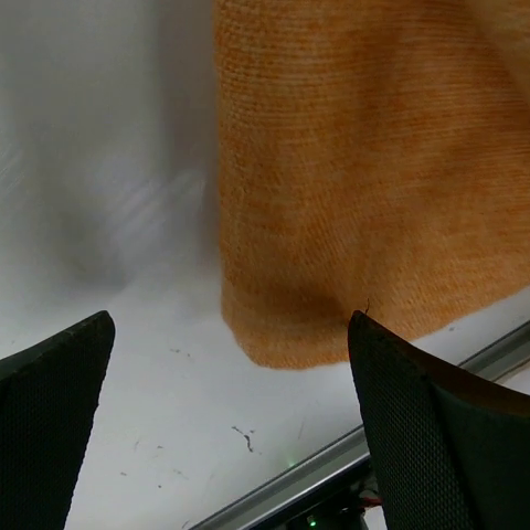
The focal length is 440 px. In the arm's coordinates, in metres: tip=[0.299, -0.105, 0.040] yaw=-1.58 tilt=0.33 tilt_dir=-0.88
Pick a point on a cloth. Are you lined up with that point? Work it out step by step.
Cloth: pixel (407, 159)
Where the gripper would land: (223, 303)
Gap right in the image ≈ 0.067 m
Gap up in the image ≈ 0.045 m
Image right, in the arm's axes = (cos(yaw), sin(yaw)) = (cos(-1.58), sin(-1.58)) = (-0.009, -1.000)
Image up, in the arm's axes = (-sin(yaw), cos(yaw)) = (1.000, -0.009)
Move = gap right × image right + gap up × image up = 0.067 × (-0.009, -1.000) + 0.045 × (1.000, -0.009) = (0.044, -0.067) m
New position = tip + move = (0.299, -0.105) + (0.044, -0.067) = (0.343, -0.172) m
Length of the move = √(0.044² + (-0.067)²) = 0.080 m
Lined up (within 0.02 m)? 0.080 ≥ 0.02, so no
